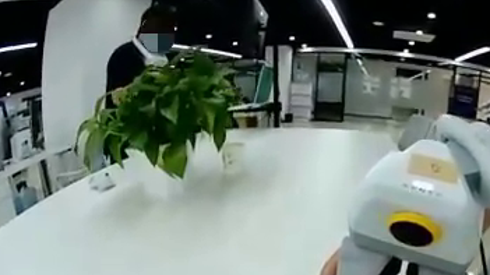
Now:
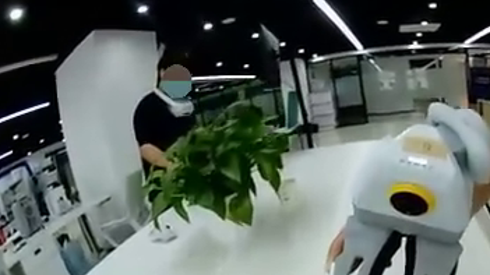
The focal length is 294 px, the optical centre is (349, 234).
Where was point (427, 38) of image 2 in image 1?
[419, 48]
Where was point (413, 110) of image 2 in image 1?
[390, 118]
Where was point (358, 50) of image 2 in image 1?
[347, 48]
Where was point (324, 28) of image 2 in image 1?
[319, 19]
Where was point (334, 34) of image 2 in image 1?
[327, 27]
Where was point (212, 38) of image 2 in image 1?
[205, 3]
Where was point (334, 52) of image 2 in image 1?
[324, 45]
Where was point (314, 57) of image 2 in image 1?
[303, 47]
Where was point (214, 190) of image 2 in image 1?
[149, 131]
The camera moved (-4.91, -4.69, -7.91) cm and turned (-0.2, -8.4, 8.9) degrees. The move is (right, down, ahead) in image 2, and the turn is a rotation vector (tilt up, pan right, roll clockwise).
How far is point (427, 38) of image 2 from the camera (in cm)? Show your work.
Match in image 1: (419, 48)
Lens distortion: too large to triangulate
Estimated depth ≈ 468.9 cm
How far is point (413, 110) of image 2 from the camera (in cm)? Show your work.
Match in image 1: (390, 118)
Lens distortion: too large to triangulate
Estimated depth ≈ 523.3 cm
